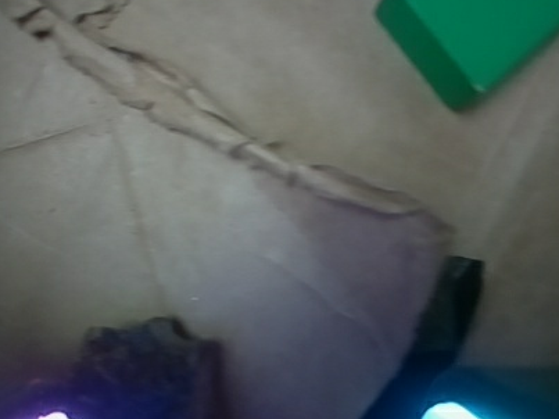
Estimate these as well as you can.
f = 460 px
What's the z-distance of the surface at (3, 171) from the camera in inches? 4.4 inches
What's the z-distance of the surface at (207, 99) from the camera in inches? 4.3 inches
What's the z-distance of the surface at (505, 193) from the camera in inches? 4.3 inches
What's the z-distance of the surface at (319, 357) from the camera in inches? 4.3 inches
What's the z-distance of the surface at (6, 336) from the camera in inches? 4.4 inches
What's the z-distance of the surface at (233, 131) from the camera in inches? 4.3 inches
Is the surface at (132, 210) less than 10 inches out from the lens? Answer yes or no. yes
